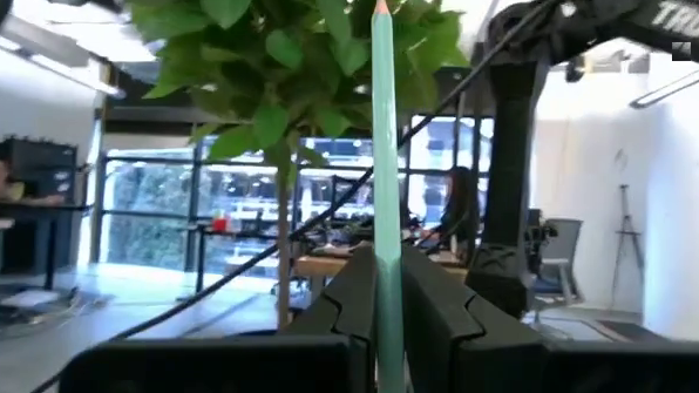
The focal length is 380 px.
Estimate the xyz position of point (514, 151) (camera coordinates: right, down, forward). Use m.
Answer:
(0.162, -0.044, 0.370)

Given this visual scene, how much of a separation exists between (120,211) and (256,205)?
1717mm

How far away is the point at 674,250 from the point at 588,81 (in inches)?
79.98

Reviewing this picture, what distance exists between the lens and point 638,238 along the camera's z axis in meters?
4.062

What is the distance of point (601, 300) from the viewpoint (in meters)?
4.176

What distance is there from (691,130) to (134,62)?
6.059 meters

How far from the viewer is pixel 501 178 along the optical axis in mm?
374

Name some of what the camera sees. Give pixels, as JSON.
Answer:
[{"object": "teal pen", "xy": [382, 127]}]

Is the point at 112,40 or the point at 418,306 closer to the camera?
the point at 418,306

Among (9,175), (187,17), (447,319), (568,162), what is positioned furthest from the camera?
(568,162)

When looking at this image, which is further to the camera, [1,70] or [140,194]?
[140,194]

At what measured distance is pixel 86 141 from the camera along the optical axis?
456.3 centimetres

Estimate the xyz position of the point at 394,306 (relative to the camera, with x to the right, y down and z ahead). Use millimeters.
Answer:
(11, 26, 90)

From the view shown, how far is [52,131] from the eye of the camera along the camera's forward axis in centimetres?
417.7

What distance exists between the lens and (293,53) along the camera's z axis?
8.04 inches

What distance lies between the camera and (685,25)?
1.006 ft

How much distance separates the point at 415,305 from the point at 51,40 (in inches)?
214.26

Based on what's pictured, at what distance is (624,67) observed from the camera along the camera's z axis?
13.901 feet
